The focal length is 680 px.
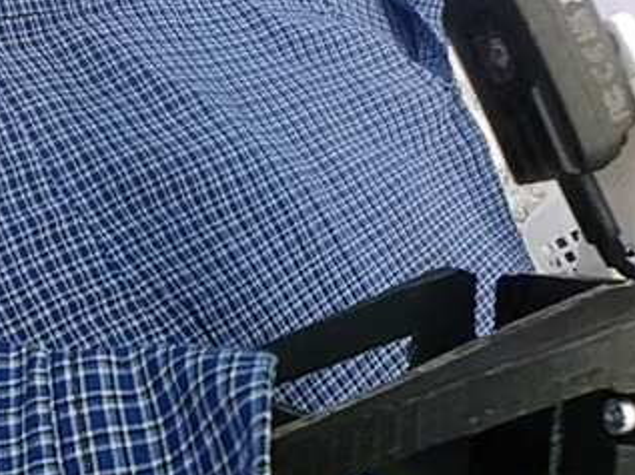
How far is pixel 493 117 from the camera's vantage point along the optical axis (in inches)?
6.47

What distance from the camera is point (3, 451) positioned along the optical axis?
15.5 cm

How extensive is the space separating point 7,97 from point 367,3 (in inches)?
11.07

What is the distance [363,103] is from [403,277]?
110 millimetres

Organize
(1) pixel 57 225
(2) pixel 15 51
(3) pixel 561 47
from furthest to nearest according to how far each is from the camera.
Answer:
(2) pixel 15 51 > (1) pixel 57 225 > (3) pixel 561 47

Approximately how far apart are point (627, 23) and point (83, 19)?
245mm

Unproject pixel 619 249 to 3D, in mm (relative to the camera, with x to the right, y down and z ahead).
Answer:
(74, 1, 155)

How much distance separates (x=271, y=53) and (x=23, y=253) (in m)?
0.20

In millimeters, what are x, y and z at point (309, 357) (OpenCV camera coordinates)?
(-2, 31, 175)

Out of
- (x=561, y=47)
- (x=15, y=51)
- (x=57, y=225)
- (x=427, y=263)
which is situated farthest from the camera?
(x=427, y=263)

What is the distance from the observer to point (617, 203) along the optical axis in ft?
0.50

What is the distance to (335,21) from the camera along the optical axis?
42.7 cm

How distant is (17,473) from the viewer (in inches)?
5.96

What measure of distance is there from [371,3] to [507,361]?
40.2 cm

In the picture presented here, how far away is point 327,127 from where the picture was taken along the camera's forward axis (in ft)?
1.21

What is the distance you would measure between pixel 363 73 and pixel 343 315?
0.831ft

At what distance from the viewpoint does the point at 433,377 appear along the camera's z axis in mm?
110

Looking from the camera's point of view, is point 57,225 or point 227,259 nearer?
point 57,225

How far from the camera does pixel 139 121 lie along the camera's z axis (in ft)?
0.94

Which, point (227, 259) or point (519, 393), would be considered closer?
point (519, 393)

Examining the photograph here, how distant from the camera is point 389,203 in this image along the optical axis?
369 millimetres

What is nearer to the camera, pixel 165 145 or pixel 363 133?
pixel 165 145

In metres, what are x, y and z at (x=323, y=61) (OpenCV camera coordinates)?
(0.005, -0.103, 0.388)
